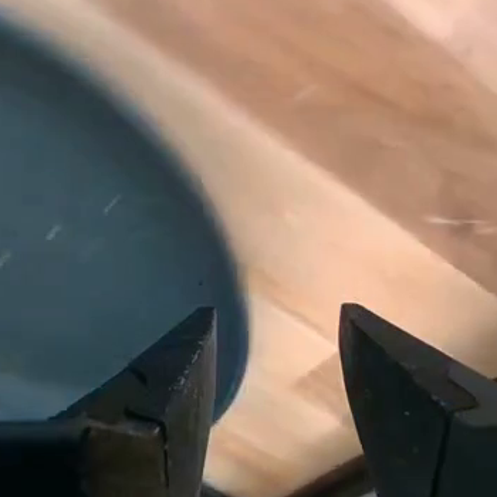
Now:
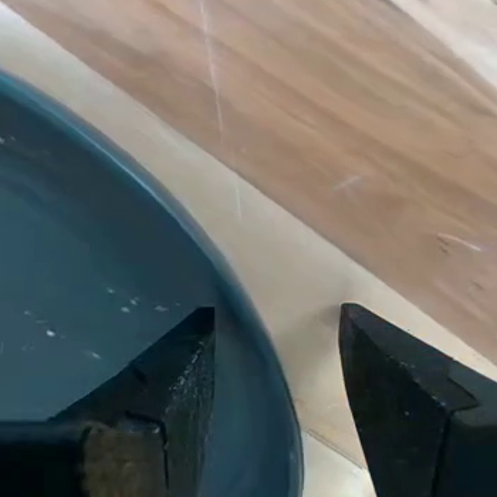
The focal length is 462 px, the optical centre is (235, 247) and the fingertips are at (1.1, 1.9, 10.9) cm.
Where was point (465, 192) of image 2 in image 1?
[387, 99]
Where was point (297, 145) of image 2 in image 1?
[260, 65]
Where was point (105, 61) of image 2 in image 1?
[112, 3]
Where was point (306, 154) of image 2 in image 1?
[267, 72]
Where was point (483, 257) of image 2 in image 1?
[406, 151]
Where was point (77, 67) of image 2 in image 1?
[89, 7]
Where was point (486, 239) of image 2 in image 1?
[406, 135]
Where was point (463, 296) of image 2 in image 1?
[394, 184]
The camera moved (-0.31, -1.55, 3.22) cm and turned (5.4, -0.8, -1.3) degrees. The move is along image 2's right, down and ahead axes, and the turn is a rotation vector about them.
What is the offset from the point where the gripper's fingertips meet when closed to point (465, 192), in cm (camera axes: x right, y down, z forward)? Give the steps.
In image 1: (387, 99)
Lens distortion: small
Without the rotation = (387, 99) rotated by (-5.4, 0.8, 1.3) degrees = (393, 149)
Shift in x = 393 - 465 = -72 px
Pixels from centre = 393 - 235 = 158 px
Depth = (focal length * move right - pixels from centre * move ahead) / shift = (462 * (-0.31) - 158 * 3.22) / (-72) = (-143.22 - 508.76) / (-72) = -651.98 / (-72) = 9.1 cm
Right of the camera = (x - centre x) * depth / focal length = (465 - 235) * 9.1 / 462 = 4.5 cm
Down from the camera = (y - centre y) * depth / focal length = (192 - 247) * 9.1 / 462 = -1.1 cm
From the fingertips = (right, down, depth) - fingertips = (4.5, -1.1, 9.1) - (1.1, 1.9, 10.9) = (3.4, -3.0, -1.8) cm
Between the fingers? no
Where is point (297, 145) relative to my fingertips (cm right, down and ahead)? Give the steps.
In image 1: (260, 65)
Lens distortion: small
Without the rotation = (260, 65) rotated by (-5.4, 0.8, 1.3) degrees = (269, 114)
Shift in y = 114 - 145 = -31 px
Pixels from centre = 114 - 247 = -133 px
Depth = (focal length * move down - pixels from centre * move ahead) / shift = (462 * (-1.55) - (-133) * 3.22) / (-31) = (-716.1 - (-428.26)) / (-31) = -287.84 / (-31) = 9.3 cm
Right of the camera = (x - centre x) * depth / focal length = (297 - 235) * 9.3 / 462 = 1.2 cm
Down from the camera = (y - centre y) * depth / focal length = (145 - 247) * 9.3 / 462 = -2.1 cm
From the fingertips = (right, down, depth) - fingertips = (1.2, -2.1, 9.3) - (1.1, 1.9, 10.9) = (0.1, -4.0, -1.6) cm
Between the fingers? no
